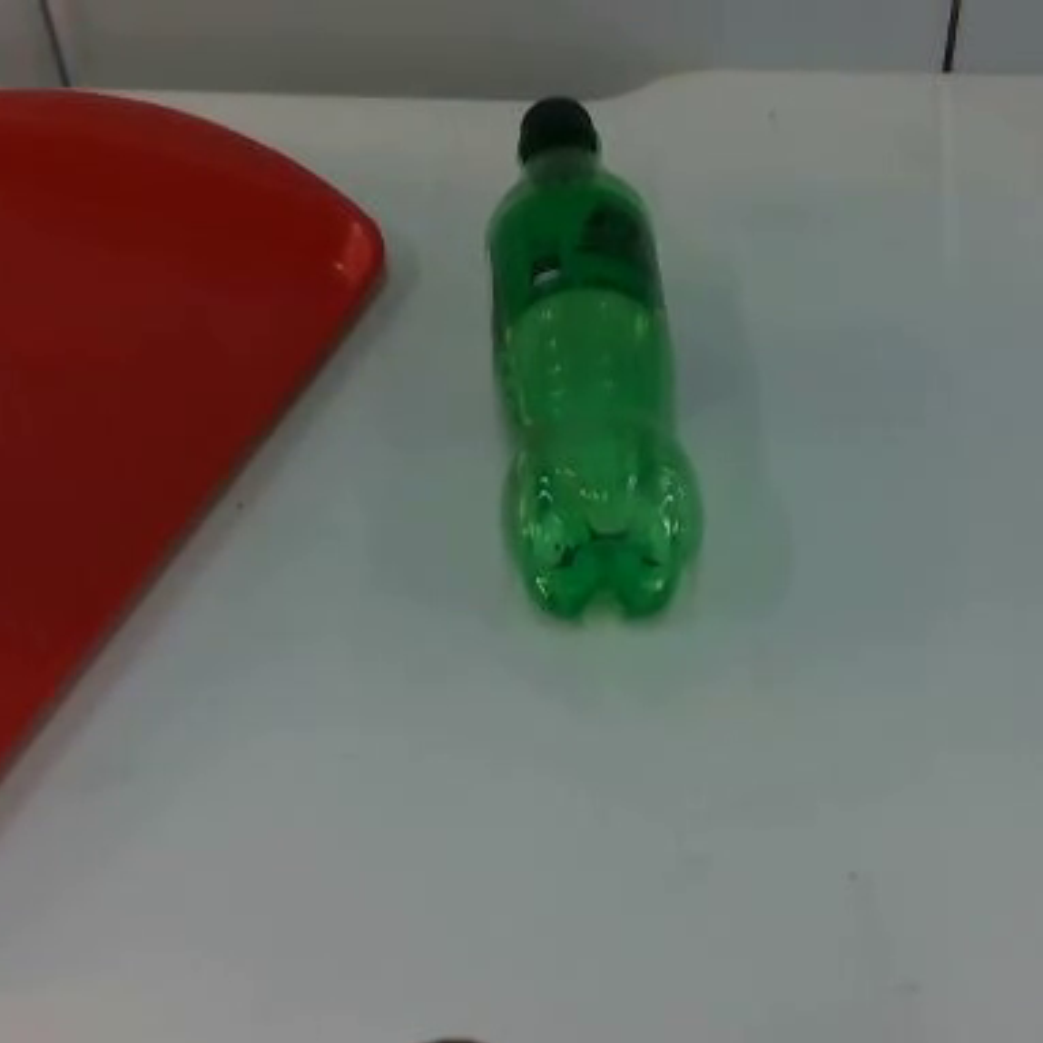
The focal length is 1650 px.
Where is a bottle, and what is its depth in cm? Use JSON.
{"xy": [605, 518], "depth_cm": 47.8}
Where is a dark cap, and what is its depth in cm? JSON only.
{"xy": [556, 123], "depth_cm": 62.1}
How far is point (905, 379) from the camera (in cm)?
58.1
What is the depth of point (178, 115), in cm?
66.1
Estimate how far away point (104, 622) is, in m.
0.513
